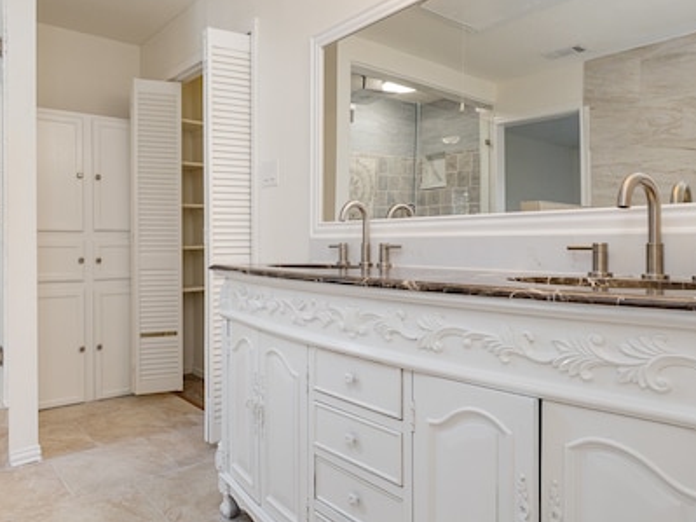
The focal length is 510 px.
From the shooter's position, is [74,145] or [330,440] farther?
[74,145]

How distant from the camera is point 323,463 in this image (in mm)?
1415

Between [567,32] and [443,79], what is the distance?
1.37 feet

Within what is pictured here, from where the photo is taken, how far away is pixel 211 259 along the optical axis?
8.44 feet

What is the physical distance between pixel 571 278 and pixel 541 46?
704 millimetres

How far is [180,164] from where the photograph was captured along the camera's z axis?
3359 millimetres

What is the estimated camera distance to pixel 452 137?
1.84m

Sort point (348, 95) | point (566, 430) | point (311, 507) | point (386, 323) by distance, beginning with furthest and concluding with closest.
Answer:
point (348, 95), point (311, 507), point (386, 323), point (566, 430)

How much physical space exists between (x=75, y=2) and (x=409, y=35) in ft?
7.77

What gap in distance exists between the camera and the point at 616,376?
0.91 m

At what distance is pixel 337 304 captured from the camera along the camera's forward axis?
1.37m

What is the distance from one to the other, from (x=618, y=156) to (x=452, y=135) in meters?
0.54

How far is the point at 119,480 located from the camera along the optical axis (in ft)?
7.07

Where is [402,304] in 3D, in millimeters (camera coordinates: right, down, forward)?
(117, 98, 1204)

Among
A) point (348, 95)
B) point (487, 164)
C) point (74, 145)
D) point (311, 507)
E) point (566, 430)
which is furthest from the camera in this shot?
point (74, 145)

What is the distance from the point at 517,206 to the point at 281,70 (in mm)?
1410

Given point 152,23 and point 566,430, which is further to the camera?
point 152,23

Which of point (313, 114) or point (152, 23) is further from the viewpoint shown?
point (152, 23)

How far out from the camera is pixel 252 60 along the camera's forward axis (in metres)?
2.63

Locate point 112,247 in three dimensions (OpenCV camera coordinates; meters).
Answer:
(-1.60, -0.10, 3.27)

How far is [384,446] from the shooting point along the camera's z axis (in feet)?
4.08

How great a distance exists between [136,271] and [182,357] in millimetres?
709

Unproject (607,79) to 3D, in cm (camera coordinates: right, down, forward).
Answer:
(68, -49, 147)
